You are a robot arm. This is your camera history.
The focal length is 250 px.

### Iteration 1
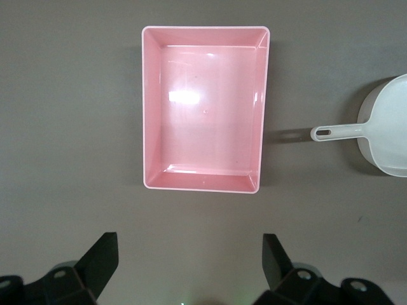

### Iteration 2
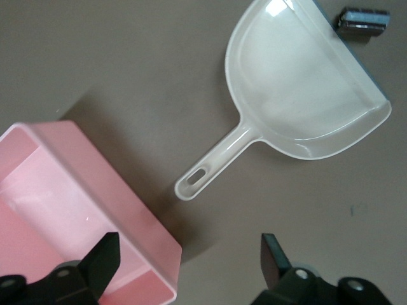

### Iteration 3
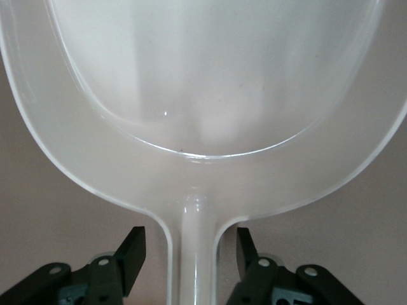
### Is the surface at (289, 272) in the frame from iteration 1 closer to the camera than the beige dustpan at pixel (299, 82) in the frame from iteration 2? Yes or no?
yes

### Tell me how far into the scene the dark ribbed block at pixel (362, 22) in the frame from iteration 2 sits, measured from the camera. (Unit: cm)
29.9 cm

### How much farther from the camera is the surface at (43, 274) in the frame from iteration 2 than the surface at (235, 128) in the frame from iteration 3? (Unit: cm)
26.6 cm

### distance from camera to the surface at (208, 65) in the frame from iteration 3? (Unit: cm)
16.3 cm

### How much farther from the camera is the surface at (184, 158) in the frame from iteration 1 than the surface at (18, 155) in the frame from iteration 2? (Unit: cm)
21.2 cm

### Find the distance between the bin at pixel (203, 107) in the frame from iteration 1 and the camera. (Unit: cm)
58.1 cm

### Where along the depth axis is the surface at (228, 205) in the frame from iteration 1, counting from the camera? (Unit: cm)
61.9 cm

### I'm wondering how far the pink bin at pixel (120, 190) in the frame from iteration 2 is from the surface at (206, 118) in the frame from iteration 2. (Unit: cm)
17.6 cm

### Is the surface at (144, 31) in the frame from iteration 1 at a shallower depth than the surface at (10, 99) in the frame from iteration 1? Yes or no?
yes

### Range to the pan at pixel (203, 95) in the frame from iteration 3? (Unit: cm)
17.1 cm

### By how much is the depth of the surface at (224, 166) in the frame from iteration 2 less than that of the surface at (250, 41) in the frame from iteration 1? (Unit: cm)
18.8 cm

